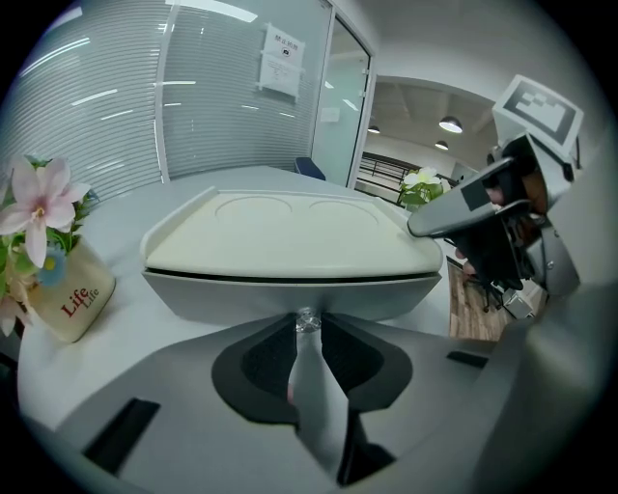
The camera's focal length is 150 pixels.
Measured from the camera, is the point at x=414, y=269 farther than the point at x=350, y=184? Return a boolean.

False

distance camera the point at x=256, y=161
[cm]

85.6 cm

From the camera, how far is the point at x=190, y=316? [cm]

11.0 cm

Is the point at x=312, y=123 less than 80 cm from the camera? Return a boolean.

False

